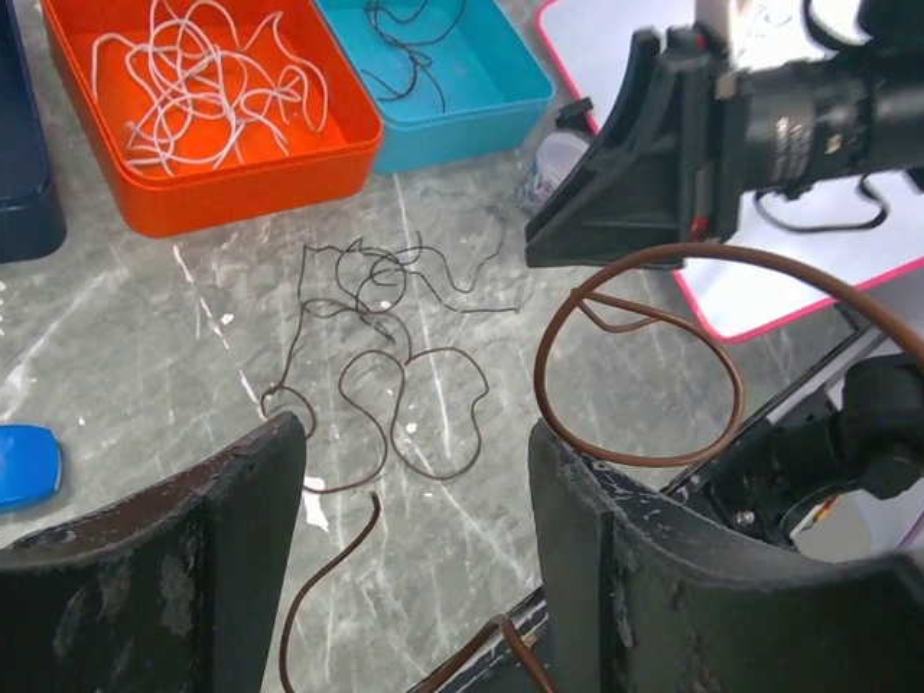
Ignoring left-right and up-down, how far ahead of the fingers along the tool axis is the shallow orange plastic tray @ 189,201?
242 millimetres
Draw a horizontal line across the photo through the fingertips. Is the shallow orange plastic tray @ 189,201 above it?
yes
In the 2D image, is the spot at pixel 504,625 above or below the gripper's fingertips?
below
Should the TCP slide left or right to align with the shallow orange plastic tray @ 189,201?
left
